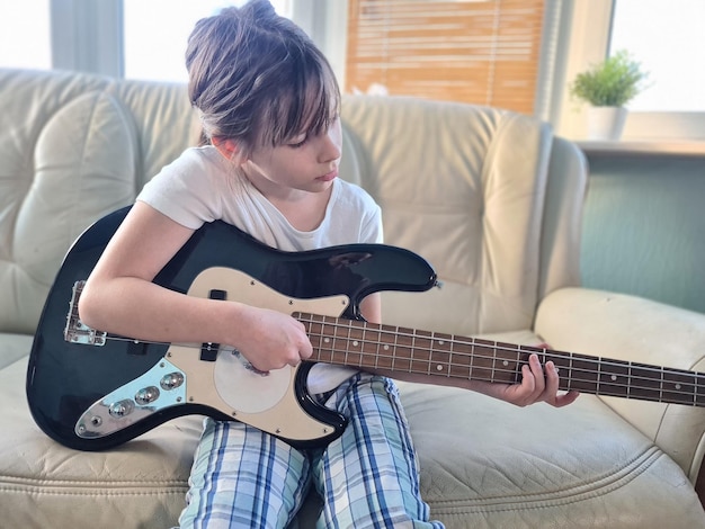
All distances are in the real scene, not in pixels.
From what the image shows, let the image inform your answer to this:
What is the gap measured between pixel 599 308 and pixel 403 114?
2.16 feet

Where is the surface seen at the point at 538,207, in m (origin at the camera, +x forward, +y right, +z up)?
(1.35, 0.45, 0.14)

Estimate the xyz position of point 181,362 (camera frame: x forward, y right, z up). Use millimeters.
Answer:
(785, -238, -138)

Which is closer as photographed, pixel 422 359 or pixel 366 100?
pixel 422 359

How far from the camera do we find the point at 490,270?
138 centimetres

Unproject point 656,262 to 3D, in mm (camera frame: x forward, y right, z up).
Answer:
(1679, 907, 5)

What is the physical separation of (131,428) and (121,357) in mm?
100

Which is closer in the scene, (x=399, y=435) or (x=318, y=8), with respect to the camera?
(x=399, y=435)

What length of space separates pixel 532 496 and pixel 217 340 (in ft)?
1.60

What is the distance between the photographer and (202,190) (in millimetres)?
799

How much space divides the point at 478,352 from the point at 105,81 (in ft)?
3.74

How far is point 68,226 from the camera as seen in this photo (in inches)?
50.2

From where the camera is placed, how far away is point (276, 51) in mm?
749

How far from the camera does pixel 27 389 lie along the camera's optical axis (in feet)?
2.63

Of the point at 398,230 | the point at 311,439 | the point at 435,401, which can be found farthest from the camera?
the point at 398,230

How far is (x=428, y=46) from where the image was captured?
5.61 feet

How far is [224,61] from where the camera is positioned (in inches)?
29.8

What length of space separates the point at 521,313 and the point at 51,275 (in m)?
1.10

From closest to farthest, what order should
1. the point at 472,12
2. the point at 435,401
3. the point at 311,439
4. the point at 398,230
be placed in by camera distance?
the point at 311,439, the point at 435,401, the point at 398,230, the point at 472,12

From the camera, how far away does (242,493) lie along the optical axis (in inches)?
27.4

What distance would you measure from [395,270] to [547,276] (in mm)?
682

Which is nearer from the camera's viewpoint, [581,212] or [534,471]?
[534,471]

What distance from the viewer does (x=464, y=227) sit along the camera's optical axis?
4.53ft
